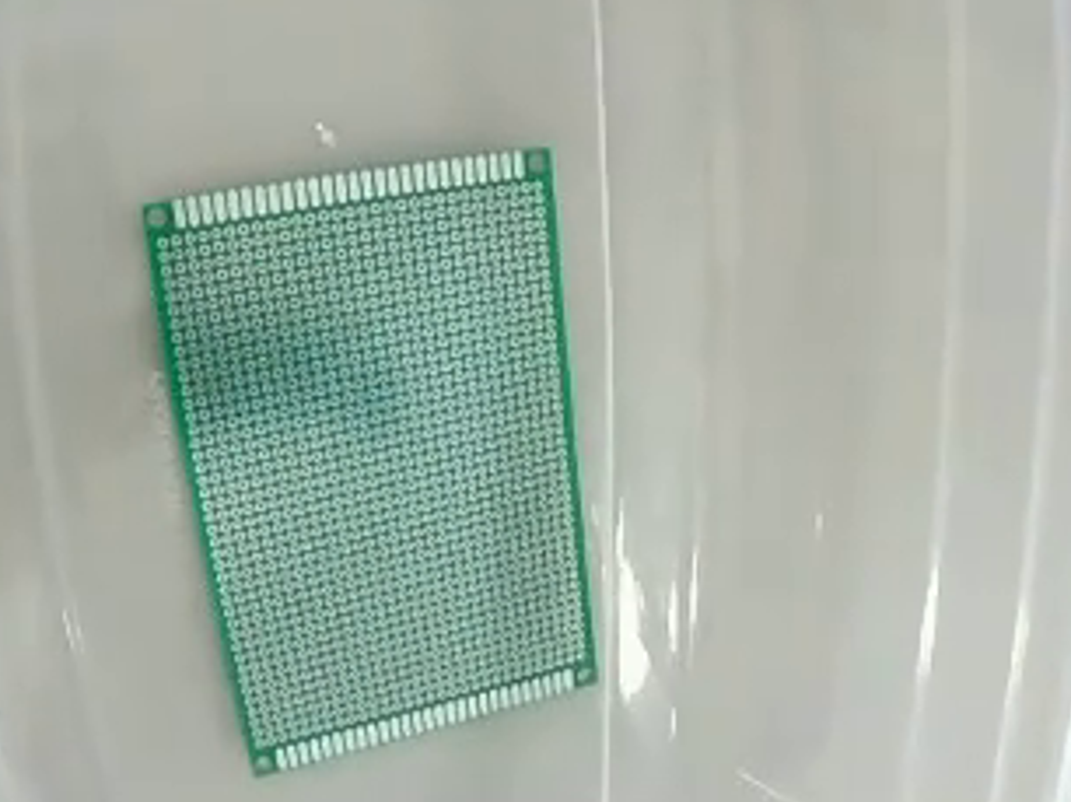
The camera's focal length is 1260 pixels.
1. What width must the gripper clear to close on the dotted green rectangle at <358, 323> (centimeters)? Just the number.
7.9
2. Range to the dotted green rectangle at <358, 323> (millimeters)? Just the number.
237
